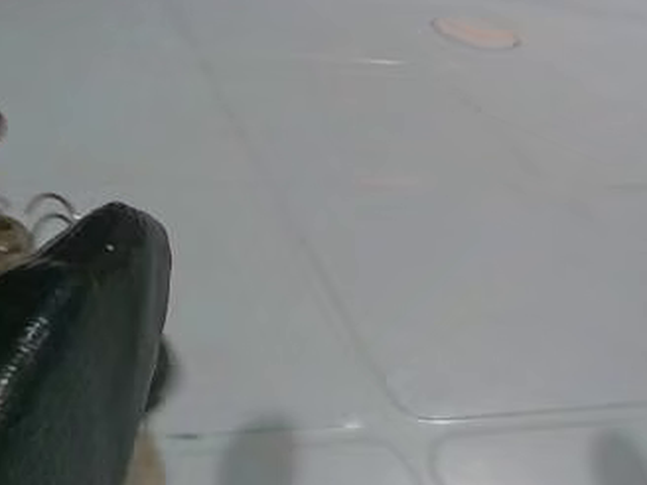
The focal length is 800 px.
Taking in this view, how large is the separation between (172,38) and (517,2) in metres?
0.237

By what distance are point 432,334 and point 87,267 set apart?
0.463 ft

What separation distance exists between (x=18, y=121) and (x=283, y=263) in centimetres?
11.2

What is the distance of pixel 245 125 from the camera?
0.294 meters

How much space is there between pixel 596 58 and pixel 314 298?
0.278 meters

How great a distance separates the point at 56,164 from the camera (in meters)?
0.253

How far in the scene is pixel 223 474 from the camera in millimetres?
165

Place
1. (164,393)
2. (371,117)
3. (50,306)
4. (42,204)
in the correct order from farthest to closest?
(371,117) → (42,204) → (164,393) → (50,306)

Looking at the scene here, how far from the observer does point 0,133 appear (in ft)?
0.866

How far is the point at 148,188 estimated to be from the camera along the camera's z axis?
0.817 ft

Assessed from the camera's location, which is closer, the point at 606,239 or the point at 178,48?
the point at 606,239

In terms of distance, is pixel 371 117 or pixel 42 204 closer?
pixel 42 204

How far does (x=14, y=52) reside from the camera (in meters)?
0.315

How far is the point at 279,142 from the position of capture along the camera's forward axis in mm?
286

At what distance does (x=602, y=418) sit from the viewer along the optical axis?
0.628ft

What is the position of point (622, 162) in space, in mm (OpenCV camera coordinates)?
(119, -32, 312)

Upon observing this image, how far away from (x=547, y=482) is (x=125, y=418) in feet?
0.381

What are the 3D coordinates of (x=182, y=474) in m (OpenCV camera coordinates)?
(-0.028, 0.046, 0.164)

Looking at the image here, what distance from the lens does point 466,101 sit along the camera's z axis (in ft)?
1.121

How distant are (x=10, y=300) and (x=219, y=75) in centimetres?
26.6

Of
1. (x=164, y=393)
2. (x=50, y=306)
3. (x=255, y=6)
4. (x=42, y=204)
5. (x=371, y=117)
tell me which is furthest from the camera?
(x=255, y=6)

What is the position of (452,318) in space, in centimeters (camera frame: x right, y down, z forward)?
(3.5, 2.0, 21.6)

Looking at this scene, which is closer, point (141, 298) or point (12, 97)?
point (141, 298)
